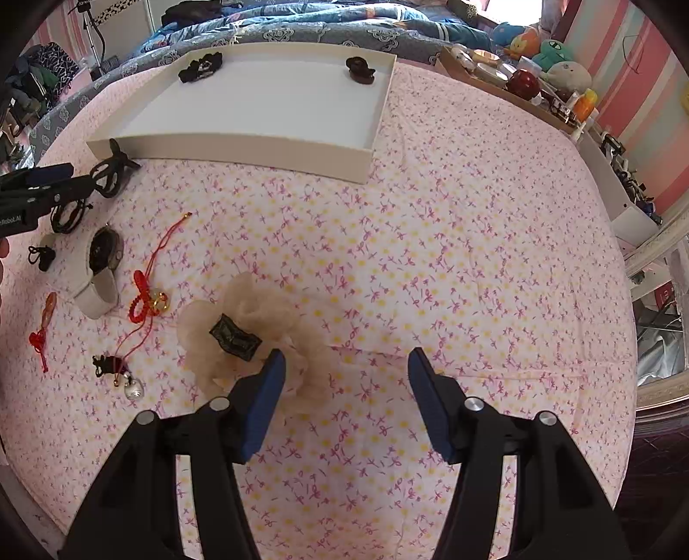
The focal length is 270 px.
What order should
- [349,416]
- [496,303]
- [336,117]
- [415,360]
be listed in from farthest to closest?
[336,117], [496,303], [349,416], [415,360]

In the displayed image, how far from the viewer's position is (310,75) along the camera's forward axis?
258 mm

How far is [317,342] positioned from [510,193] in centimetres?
22.2

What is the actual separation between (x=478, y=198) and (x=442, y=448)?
20.0 centimetres

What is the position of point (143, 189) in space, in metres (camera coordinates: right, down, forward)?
(-0.178, -0.081, 0.177)

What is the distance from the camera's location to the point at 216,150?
17.7 centimetres

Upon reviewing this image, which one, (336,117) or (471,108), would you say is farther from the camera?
(471,108)

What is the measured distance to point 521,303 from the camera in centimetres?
16.5

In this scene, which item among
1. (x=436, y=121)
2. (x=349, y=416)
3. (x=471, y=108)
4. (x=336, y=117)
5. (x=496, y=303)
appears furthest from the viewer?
(x=471, y=108)

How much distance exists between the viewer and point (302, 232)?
0.560 ft

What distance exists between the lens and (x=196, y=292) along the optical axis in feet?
0.487

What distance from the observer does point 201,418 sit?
61mm

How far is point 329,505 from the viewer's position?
10.6cm

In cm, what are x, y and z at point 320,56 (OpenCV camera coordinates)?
(-3.3, -30.7, 26.9)

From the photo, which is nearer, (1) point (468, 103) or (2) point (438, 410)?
(2) point (438, 410)

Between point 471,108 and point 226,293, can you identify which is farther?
point 471,108

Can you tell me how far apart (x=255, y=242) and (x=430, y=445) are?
0.538ft

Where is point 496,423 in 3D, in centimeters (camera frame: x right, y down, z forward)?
(4.4, 4.2, 6.0)

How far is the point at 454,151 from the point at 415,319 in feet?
0.578

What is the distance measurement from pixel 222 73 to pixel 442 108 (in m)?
0.302

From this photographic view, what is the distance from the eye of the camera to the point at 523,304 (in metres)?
0.164

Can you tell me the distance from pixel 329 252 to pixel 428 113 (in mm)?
218

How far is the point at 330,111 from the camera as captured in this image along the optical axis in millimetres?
226
